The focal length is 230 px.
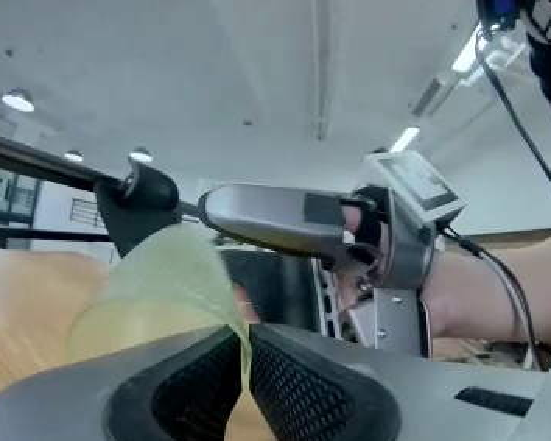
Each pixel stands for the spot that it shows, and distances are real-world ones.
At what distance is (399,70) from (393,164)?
4058 millimetres

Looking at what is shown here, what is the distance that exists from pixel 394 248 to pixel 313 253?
0.177 feet

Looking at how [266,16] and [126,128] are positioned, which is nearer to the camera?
[266,16]

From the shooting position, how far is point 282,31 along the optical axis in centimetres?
267.8

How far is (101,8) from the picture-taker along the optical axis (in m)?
1.86

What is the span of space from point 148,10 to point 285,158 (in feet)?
13.44

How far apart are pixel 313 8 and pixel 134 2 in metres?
2.23

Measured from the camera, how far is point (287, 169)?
5.63m

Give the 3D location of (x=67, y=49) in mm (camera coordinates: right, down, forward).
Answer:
(-3256, -2795, 2338)

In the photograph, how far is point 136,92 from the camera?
3900 millimetres

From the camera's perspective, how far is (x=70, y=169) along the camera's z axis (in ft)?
1.81

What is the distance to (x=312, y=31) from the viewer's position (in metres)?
2.60

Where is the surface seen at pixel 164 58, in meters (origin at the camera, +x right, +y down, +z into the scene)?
(-1.749, -2.673, 3.072)

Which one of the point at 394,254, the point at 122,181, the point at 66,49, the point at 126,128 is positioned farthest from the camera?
the point at 126,128

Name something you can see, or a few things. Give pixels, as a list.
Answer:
- cup (153, 289)

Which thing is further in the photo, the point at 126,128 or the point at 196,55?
the point at 126,128

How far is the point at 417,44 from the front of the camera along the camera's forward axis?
2.45 meters

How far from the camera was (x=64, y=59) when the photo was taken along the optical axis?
2541 millimetres
